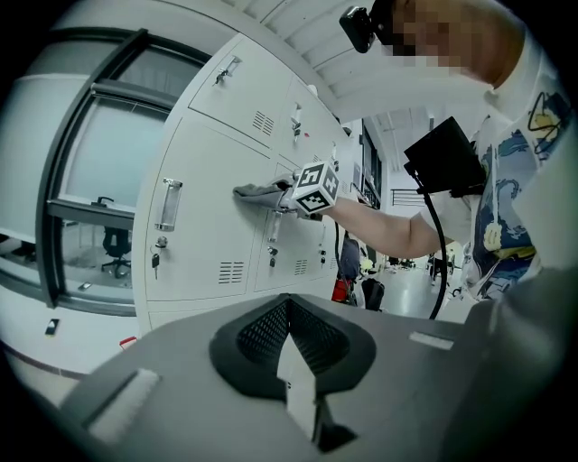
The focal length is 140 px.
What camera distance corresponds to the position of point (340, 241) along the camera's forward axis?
2.489 feet

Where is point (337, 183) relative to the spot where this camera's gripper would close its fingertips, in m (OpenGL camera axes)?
(0.094, 0.148, -0.163)

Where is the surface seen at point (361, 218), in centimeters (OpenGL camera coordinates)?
(17.2, 2.2, -30.2)

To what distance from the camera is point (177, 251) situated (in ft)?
0.83

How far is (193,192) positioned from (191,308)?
287mm

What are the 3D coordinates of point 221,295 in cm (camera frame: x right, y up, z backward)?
(-18.5, -18.5, -32.8)

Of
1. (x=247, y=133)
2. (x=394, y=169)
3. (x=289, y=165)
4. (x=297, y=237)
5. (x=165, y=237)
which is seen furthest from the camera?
(x=394, y=169)

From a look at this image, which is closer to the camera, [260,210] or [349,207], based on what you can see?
[349,207]

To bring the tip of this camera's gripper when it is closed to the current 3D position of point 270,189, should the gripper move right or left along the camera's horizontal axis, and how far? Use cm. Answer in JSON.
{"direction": "left", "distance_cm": 5.3}

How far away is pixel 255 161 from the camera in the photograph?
1.167 ft

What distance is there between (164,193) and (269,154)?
29.9 centimetres

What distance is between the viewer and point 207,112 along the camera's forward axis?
0.25 meters

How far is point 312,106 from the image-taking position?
489mm

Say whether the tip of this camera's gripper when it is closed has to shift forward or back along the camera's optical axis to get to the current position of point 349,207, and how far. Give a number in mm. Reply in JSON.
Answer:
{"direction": "forward", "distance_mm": 198}

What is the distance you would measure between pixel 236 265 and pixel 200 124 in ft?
1.22

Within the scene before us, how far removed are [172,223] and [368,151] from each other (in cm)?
480.3

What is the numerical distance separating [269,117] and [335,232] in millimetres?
583

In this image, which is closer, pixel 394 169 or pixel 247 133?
pixel 247 133

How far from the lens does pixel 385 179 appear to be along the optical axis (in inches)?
180.97

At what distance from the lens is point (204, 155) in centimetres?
26.7

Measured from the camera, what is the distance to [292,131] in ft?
1.41

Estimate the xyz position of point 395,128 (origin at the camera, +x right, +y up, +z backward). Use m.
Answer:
(3.370, 3.188, -3.101)

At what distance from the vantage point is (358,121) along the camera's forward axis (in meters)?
2.04

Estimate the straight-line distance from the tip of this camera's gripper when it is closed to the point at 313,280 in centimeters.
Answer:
54.5

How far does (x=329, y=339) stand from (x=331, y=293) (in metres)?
0.80

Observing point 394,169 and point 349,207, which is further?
point 394,169

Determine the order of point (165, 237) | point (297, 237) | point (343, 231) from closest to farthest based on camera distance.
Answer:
point (165, 237)
point (297, 237)
point (343, 231)
